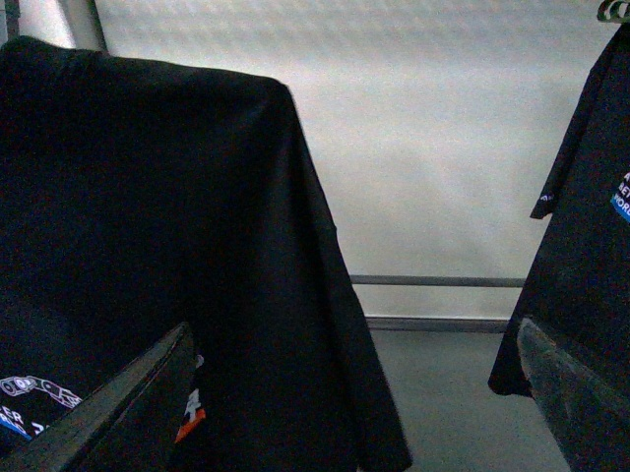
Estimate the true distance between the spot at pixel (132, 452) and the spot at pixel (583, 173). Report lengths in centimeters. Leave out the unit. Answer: 73.9
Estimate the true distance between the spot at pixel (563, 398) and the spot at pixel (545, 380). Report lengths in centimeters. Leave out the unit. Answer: 0.6
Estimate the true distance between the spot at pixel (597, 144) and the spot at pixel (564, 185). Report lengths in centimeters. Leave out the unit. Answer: 8.8
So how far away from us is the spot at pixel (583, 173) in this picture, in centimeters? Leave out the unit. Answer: 62.6
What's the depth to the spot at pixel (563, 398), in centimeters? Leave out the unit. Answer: 8.3
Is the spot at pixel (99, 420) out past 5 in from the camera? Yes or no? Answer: no
